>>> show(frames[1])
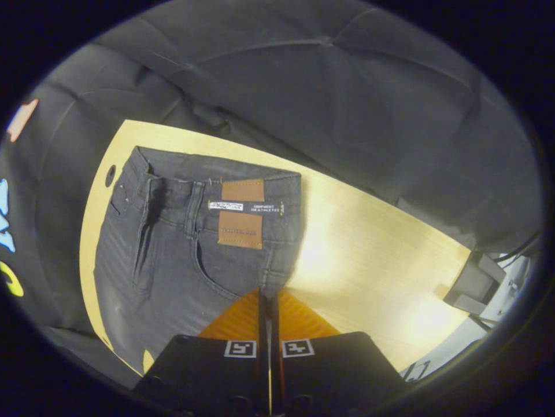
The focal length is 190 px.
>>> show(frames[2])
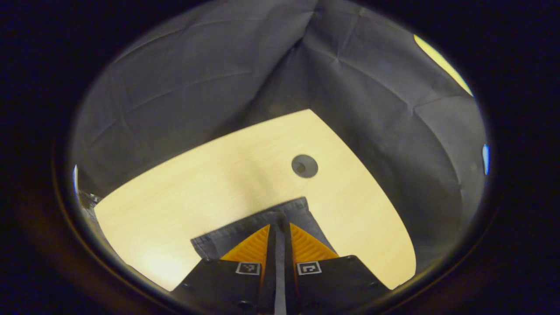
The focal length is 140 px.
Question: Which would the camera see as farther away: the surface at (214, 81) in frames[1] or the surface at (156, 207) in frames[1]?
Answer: The surface at (214, 81) in frames[1]

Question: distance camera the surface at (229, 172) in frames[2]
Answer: 21.3 centimetres

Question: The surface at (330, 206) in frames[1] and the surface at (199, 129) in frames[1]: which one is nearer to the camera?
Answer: The surface at (330, 206) in frames[1]

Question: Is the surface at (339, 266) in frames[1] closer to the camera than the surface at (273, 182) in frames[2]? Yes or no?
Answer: Yes

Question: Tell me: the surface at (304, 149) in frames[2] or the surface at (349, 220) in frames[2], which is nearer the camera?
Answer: The surface at (349, 220) in frames[2]

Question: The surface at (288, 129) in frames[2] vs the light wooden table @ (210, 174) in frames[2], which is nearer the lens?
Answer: The light wooden table @ (210, 174) in frames[2]

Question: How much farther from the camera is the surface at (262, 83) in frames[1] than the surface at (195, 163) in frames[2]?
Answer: 16.2 centimetres

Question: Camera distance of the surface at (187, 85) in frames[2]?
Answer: 48.6 centimetres

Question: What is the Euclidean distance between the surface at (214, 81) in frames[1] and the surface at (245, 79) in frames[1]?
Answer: 10.0 centimetres

